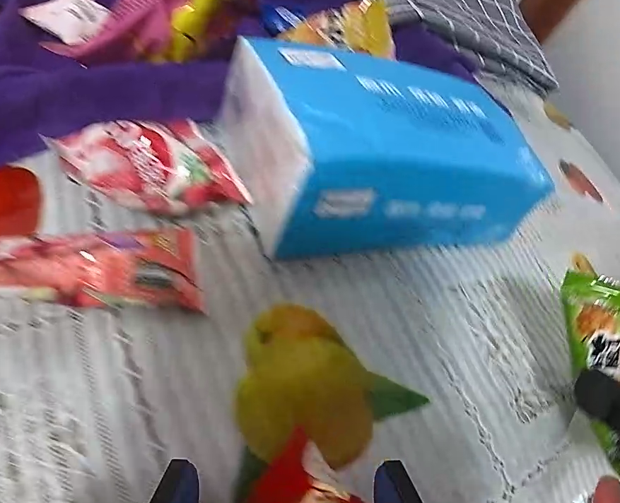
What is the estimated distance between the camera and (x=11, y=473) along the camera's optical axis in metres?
0.096

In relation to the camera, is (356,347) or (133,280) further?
(356,347)

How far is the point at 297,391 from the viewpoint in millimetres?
147

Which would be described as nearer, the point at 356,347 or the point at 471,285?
the point at 356,347

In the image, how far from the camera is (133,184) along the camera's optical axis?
16.3cm

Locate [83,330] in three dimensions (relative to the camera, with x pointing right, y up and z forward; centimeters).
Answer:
(-7.8, -2.4, 13.4)

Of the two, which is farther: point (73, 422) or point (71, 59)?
point (71, 59)

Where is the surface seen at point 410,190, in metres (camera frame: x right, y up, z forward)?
(0.040, 0.026, 0.174)

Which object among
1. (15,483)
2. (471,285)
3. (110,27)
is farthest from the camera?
(471,285)

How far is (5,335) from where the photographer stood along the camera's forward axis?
121 mm

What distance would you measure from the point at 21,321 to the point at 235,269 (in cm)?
8.5

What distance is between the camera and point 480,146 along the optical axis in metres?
0.188

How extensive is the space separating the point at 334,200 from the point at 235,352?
0.066 metres

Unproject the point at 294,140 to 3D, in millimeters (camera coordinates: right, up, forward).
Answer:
(-5, 39, 148)

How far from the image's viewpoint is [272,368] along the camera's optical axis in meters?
0.150

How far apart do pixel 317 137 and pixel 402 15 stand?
10.86 inches

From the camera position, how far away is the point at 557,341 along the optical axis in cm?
21.9

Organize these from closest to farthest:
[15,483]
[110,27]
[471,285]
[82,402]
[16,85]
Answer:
1. [15,483]
2. [82,402]
3. [16,85]
4. [110,27]
5. [471,285]

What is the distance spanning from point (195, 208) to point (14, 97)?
99 millimetres

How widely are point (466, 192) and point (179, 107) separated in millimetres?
138

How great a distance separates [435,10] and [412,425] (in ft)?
1.253

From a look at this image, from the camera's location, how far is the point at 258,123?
0.564ft

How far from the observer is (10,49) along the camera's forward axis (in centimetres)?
17.3
